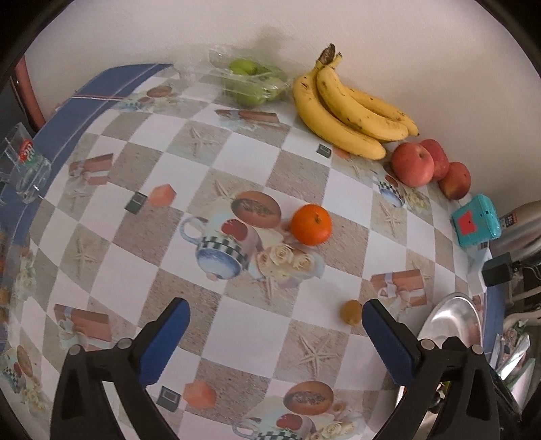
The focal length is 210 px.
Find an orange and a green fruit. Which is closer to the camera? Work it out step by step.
Orange: at (310, 228), depth ≈ 18.7 cm
Green fruit: at (249, 67), depth ≈ 27.3 cm
Depths: 18.7 < 27.3
Closer to the camera: orange
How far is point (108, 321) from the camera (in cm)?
14.4
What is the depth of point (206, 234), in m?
0.196
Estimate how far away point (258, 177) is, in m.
0.228
